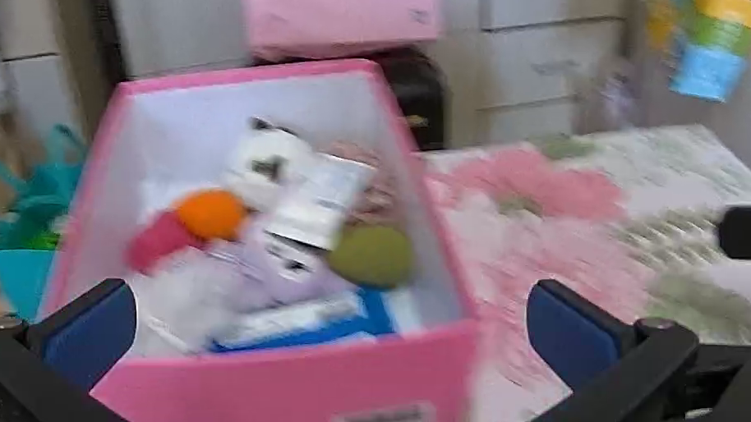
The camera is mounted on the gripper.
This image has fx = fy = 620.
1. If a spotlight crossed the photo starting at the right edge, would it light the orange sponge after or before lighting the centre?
After.
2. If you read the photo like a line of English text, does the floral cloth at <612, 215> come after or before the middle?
After.
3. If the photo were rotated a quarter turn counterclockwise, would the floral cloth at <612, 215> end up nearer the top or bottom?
Top.
